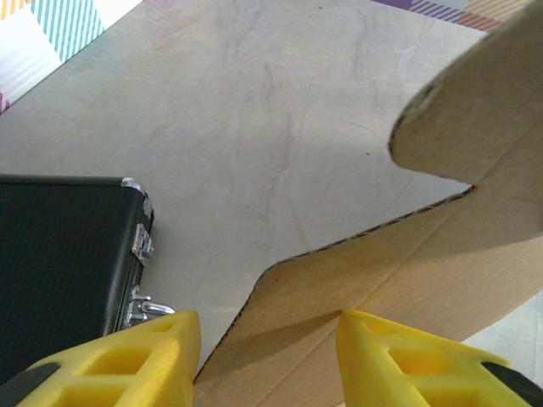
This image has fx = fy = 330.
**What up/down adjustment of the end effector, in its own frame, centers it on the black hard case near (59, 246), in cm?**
6.3 centimeters down.

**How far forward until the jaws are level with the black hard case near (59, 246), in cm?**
13.8 centimeters.

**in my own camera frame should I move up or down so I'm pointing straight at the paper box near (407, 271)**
Up.

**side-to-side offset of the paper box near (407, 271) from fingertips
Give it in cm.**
3.6 centimeters right.

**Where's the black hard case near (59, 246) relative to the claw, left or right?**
Left.

